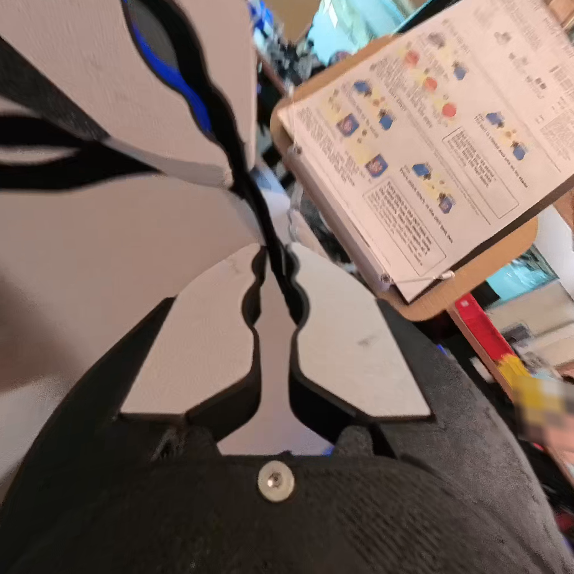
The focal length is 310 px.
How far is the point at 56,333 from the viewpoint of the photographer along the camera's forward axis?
0.157m

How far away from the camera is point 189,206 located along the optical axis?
1.041 feet

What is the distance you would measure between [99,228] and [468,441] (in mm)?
234

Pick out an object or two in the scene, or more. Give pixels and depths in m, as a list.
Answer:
- strap (27, 176): 0.179 m

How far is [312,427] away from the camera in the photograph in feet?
0.259

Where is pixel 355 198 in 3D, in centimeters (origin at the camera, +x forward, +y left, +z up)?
(38.4, -8.5, 11.4)

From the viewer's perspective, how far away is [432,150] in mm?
398

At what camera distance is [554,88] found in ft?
1.403

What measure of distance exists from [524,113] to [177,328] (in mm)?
543

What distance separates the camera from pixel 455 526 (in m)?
0.049

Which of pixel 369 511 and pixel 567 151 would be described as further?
pixel 567 151

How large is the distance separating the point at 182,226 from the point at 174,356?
0.237 metres

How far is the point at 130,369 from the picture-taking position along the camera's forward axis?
2.87 inches

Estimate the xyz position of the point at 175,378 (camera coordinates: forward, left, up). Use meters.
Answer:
(0.072, 0.026, -0.020)

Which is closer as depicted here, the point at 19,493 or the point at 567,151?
the point at 19,493

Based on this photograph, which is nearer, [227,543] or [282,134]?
[227,543]

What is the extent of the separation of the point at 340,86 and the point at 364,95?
3.3 centimetres

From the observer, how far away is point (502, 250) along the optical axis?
407mm
